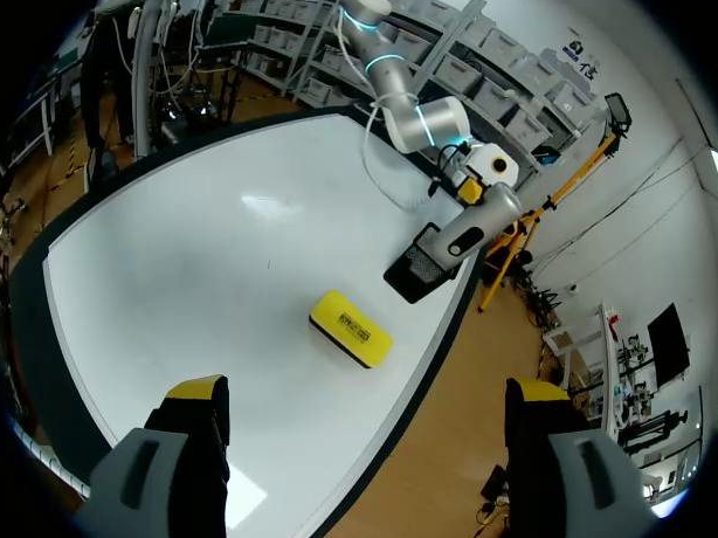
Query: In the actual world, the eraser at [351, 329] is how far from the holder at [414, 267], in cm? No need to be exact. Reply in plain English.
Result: As the crow flies, the eraser at [351, 329] to the holder at [414, 267] is 13 centimeters.
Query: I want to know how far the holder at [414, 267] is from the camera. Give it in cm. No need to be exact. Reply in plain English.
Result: From where the picture was taken, the holder at [414, 267] is about 36 centimeters away.
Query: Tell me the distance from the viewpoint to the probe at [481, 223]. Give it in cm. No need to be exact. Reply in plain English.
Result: Looking through the camera, the probe at [481, 223] is about 26 centimeters away.
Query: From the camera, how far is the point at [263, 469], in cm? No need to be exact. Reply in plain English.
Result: From the viewpoint of this photo, the point at [263, 469] is 19 centimeters away.
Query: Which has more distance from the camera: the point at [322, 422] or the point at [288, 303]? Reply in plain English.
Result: Comparing how far the point at [288, 303] and the point at [322, 422] are from the camera, the farther is the point at [288, 303].
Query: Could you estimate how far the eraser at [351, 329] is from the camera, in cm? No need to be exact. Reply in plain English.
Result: Along the camera's viewing axis, the eraser at [351, 329] is 30 centimeters out.
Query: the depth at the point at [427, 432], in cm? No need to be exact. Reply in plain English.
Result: In camera coordinates, the point at [427, 432] has a depth of 104 centimeters.
